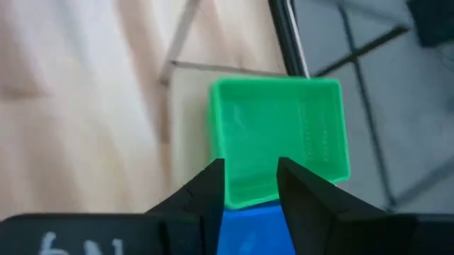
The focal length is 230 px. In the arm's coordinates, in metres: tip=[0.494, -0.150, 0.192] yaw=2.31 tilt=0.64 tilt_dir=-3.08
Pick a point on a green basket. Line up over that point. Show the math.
Green basket: at (277, 115)
Where the gripper would land: (178, 160)
Gap right in the image ≈ 0.131 m
Gap up in the image ≈ 0.059 m
Image right, in the arm's axes = (cos(yaw), sin(yaw)) = (cos(2.31), sin(2.31)) = (-0.674, 0.739)
Image up, in the arm's axes = (-sin(yaw), cos(yaw)) = (-0.739, -0.674)
Move = gap right * image right + gap up * image up = 0.131 * (-0.674, 0.739) + 0.059 * (-0.739, -0.674) = (-0.132, 0.057) m
Target = tip + move = (0.494, -0.150) + (-0.132, 0.057) = (0.362, -0.093) m
Distance to move = sqrt((-0.132)^2 + 0.057^2) = 0.144 m
Already lined up (within 0.02 m)? 0.144 >= 0.02, so no
